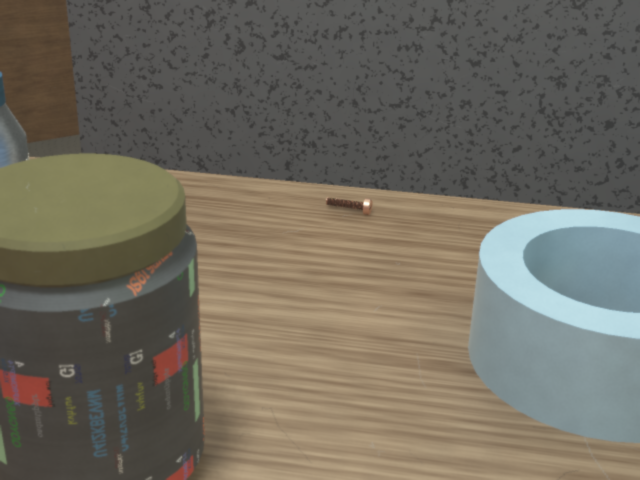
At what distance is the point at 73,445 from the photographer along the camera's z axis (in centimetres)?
28.4

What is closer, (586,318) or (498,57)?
(586,318)

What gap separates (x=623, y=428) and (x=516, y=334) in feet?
0.18

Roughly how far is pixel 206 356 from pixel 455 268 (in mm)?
149

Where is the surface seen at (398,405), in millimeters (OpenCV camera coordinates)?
(32, 68, 370)

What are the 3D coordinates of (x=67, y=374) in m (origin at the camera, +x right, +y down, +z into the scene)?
(-0.076, 0.041, 0.272)

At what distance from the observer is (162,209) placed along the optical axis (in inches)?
10.97

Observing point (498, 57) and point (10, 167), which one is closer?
point (10, 167)

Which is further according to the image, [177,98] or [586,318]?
[177,98]

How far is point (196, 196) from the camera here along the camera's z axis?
54.8cm

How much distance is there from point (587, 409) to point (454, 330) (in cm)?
8.6

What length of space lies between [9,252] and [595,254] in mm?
272

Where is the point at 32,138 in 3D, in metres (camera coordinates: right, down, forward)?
(-0.984, -0.347, 3.086)

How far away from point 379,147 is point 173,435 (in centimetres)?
63.7

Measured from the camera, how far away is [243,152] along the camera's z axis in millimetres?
939

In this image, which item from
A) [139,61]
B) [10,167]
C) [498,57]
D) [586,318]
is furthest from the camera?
[139,61]

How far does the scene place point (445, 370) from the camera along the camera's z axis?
1.288ft

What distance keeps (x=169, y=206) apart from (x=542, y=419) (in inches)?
7.01

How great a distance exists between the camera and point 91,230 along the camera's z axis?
0.868 ft

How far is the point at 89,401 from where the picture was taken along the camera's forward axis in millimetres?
278

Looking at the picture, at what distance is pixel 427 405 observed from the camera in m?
0.37

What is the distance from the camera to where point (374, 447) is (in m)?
0.35

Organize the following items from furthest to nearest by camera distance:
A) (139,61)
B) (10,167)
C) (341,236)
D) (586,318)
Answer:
(139,61), (341,236), (586,318), (10,167)
